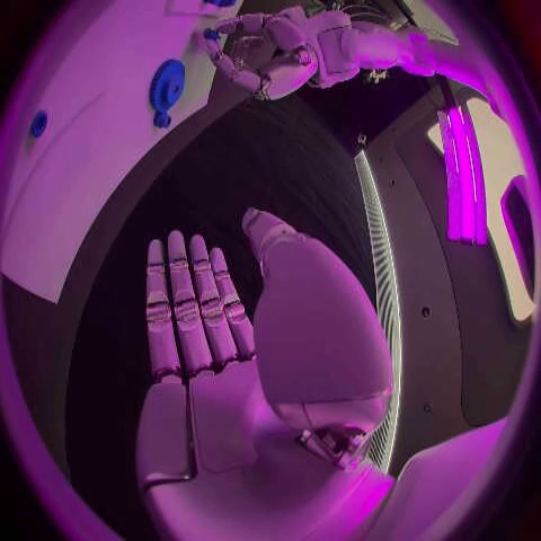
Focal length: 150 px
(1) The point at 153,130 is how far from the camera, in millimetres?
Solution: 144 mm
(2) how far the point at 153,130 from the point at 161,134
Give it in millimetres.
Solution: 26 mm
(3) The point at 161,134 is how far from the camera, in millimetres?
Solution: 167 mm
